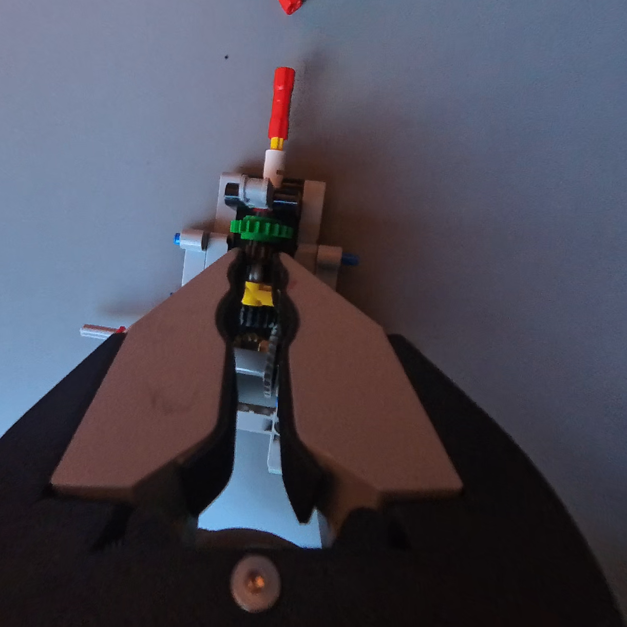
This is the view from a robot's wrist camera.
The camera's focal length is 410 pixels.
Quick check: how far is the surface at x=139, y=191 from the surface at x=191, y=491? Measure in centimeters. 13.1
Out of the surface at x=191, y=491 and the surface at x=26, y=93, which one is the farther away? surface at x=26, y=93
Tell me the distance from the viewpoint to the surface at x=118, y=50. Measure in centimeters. 15.3
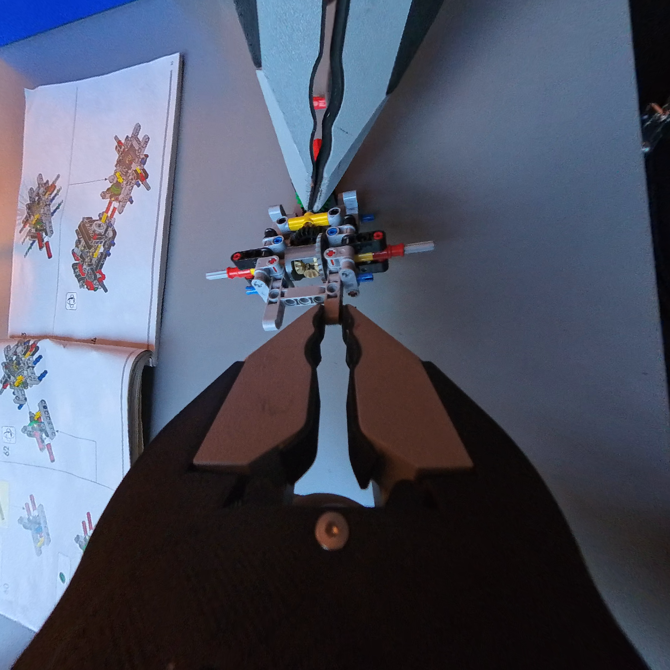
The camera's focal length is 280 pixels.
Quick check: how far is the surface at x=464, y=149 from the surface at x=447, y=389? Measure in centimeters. 17.1
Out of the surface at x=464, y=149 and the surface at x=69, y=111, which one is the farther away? surface at x=69, y=111
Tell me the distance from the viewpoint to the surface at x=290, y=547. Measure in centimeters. 4.8
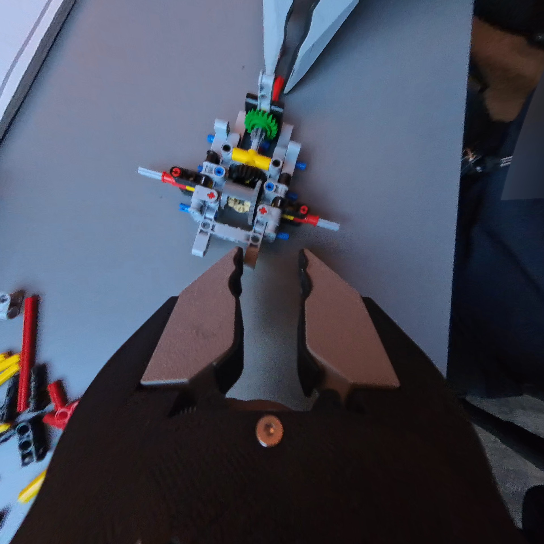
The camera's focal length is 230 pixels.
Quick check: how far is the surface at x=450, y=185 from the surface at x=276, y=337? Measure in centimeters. 19.1
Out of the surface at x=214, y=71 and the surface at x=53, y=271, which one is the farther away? surface at x=214, y=71
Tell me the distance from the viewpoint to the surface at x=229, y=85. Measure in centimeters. 17.3
